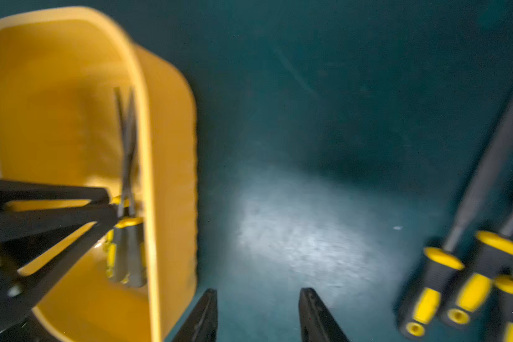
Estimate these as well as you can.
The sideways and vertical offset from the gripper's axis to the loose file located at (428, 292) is 11.9 cm right and 3.3 cm down.
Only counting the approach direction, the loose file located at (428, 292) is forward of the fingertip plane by 3.3 cm.
